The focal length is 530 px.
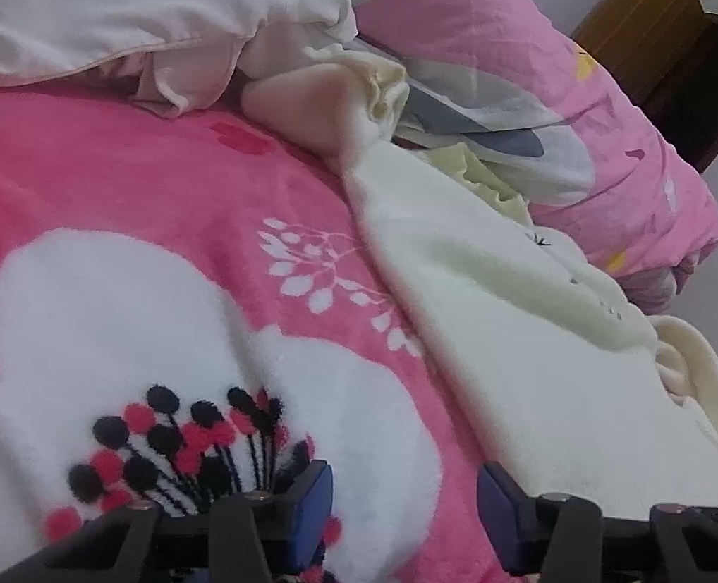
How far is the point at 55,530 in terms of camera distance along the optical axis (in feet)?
0.350

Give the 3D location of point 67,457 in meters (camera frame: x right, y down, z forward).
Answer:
(-0.079, 0.041, 0.120)

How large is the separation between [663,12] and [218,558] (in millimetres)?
3002

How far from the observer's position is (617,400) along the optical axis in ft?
1.249

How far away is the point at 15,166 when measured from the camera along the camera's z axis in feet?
0.611

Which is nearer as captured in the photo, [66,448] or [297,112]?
[66,448]

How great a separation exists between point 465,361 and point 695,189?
0.990m

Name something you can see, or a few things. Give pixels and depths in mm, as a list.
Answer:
- fuzzy pink blanket (132, 170): 242 mm
- pink quilt (471, 9): 515 mm

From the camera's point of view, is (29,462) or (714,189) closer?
(29,462)

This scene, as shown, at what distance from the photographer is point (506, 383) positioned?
0.895ft

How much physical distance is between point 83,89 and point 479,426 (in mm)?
306

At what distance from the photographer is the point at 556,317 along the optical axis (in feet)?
1.424

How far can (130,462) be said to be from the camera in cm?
13.3

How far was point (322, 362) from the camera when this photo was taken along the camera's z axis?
0.210 meters

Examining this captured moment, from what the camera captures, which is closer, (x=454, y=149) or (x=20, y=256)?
(x=20, y=256)

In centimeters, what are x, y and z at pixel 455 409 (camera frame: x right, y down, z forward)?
(4.6, 5.6, 24.3)

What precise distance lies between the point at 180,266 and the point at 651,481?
0.316 m

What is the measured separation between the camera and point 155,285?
18.5cm
